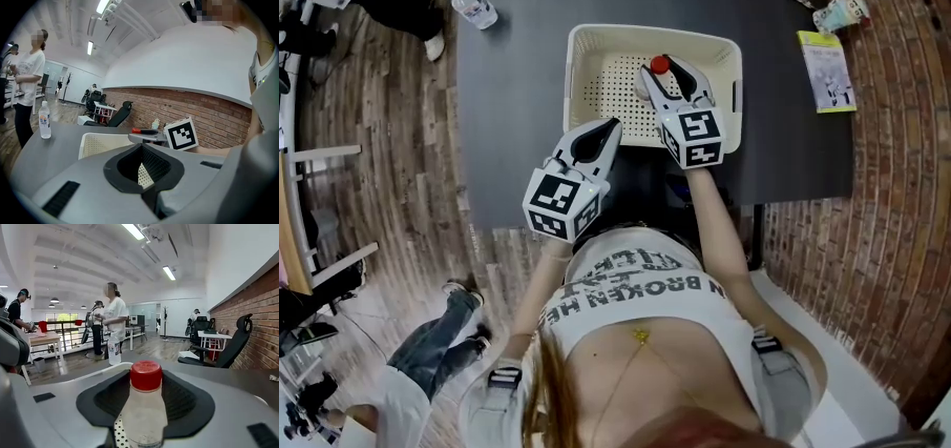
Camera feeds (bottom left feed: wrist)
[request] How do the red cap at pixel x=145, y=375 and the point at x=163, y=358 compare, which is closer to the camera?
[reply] The red cap at pixel x=145, y=375
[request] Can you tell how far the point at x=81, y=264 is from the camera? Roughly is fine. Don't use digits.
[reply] Three hundred eighteen centimetres
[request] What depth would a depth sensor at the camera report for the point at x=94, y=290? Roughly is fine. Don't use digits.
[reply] Five hundred sixty-two centimetres
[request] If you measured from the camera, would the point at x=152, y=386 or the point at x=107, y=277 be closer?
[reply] The point at x=152, y=386
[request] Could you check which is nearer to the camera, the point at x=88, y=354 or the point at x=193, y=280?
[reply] The point at x=88, y=354
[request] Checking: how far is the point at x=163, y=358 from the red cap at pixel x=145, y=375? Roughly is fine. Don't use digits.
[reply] Two hundred forty-one centimetres
